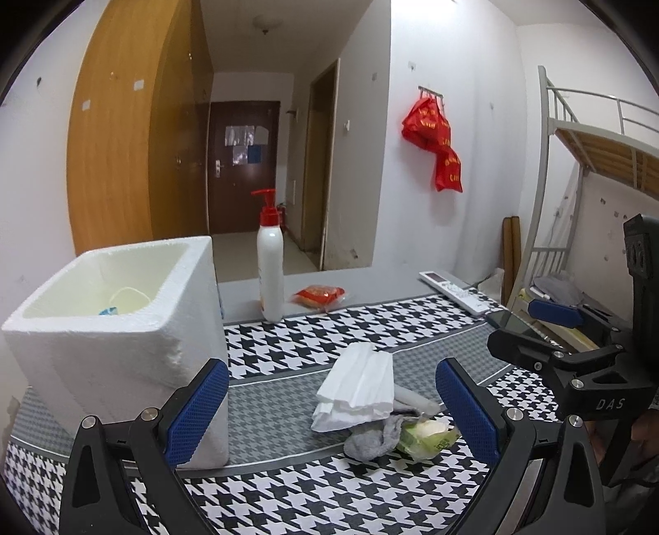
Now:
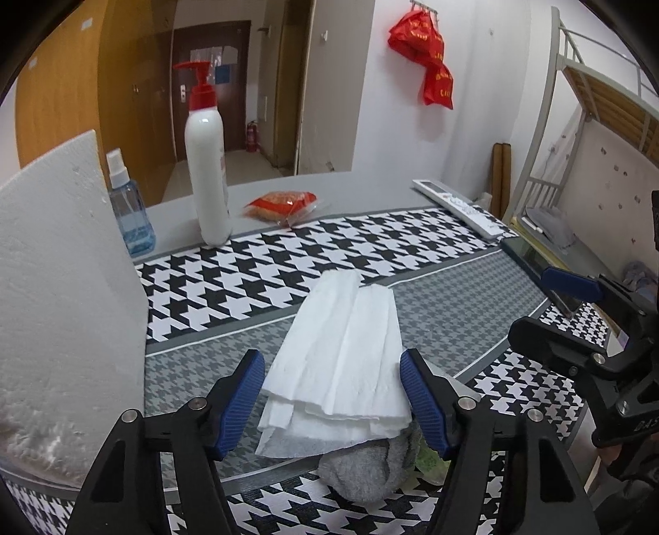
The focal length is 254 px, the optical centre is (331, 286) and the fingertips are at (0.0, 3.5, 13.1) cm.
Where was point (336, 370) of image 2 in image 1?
[356, 389]
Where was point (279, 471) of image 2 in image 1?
[319, 453]
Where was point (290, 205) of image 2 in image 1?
[326, 297]
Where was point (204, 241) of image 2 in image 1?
[265, 318]
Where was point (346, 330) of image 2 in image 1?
[363, 371]
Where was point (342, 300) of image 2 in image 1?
[361, 357]
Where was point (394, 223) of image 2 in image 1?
[401, 310]
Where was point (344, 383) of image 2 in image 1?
[361, 393]
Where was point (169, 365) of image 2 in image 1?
[246, 393]
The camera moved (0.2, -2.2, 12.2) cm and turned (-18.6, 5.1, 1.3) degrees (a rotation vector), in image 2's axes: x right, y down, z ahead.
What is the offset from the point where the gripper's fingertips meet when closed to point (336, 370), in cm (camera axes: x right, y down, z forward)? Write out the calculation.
Match in image 1: (356, 389)
Lens distortion: too large to triangulate
Estimated depth ≈ 12.0 cm
Right of the camera ≈ 0.2 cm
Down from the camera ≈ 4.2 cm
Offset = (right, down, depth) - fingertips = (0.2, 4.2, 12.0) - (0.0, 3.5, 13.1) = (0.2, 0.7, -1.1) cm
Between the fingers? yes
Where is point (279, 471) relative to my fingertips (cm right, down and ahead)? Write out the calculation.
Match in image 1: (319, 453)
Lens distortion: significant, but it mostly cancels in the depth
Corrected for the turn = (319, 453) rotated by (18.6, -5.1, -1.3) degrees = (302, 354)
Parallax in y = 354 - 471 = -117 px
Pixels from centre = 354 - 286 = 68 px
Depth = (focal length * move down - pixels from centre * move ahead) / parallax = (254 * (-2.2) - 68 * 12.2) / (-117) = (-558.8 - 829.6) / (-117) = -1388.4 / (-117) = 11.9 cm
Right of the camera ≈ -3.1 cm
Down from the camera ≈ 11.0 cm
Offset = (right, down, depth) - fingertips = (-3.1, 11.0, 11.9) - (0.0, 3.5, 13.1) = (-3.1, 7.5, -1.2) cm
Between the fingers? no
